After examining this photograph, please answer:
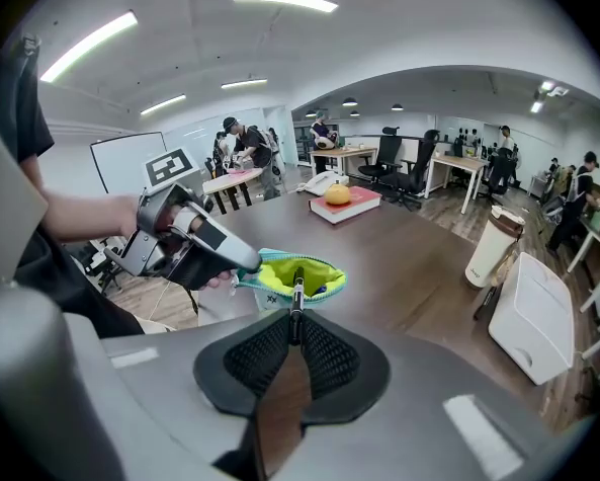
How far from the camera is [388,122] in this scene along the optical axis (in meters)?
3.634

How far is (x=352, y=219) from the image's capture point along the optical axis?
0.566 meters

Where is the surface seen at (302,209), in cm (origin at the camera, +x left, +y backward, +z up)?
(-0.9, -69.9, 14.7)

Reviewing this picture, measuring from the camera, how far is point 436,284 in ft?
0.934

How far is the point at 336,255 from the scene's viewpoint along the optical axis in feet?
1.383

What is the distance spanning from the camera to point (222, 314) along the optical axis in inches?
12.29

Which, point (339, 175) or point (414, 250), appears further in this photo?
point (339, 175)

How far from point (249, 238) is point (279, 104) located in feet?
19.336

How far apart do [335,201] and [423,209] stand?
89.77 inches

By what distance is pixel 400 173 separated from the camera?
1.924 m

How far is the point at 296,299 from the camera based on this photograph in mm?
121

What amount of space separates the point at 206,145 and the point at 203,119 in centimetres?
82.0

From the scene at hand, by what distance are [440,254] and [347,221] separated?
1.087 feet

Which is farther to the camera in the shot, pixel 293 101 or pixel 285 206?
pixel 293 101

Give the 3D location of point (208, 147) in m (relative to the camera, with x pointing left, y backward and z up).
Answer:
(2.941, -4.002, 2.993)

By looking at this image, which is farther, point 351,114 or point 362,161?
point 351,114

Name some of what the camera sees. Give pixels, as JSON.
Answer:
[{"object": "black pen", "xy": [296, 293]}]

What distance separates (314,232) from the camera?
1.745ft
